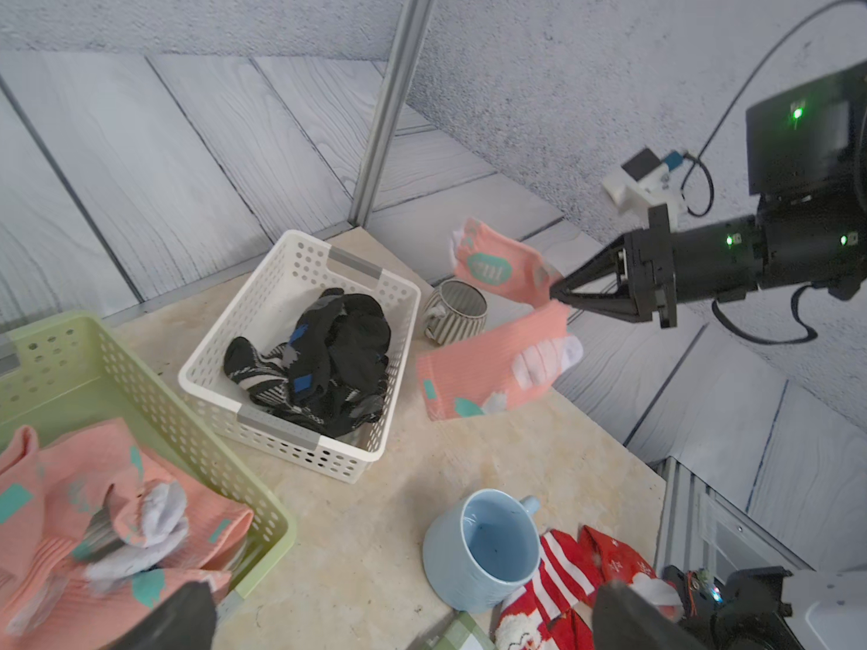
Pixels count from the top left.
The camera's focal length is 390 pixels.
Question: Is the sock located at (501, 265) on the left-hand side of the gripper? (Y/N)
Answer: N

Question: Name the horizontal side of the blue mug, as seen in the picture, where the gripper is.
Answer: left

Question: Vertically in the frame, which direction is the sock from the blue mug: down or up?
Answer: up

Question: Would a 6.7in forward shift leave the gripper's fingertips beyond the blue mug? (Y/N)
Answer: N

Question: Would the fingertips overshoot the level of the sock were the gripper moved 20in forward along its axis? (Y/N)
Answer: Y

